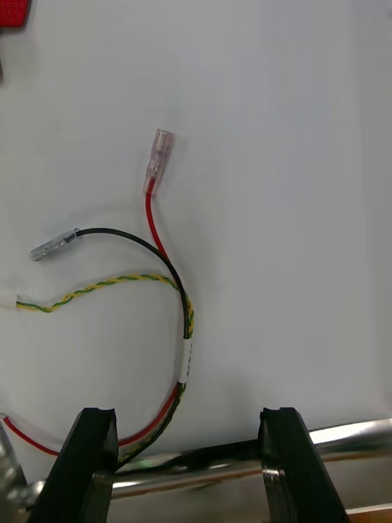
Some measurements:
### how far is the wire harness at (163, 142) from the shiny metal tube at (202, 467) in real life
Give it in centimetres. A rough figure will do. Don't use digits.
Fifteen centimetres.

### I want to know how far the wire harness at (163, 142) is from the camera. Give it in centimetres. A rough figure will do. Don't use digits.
Twelve centimetres.

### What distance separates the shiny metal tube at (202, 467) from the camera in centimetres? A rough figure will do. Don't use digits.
Sixteen centimetres.

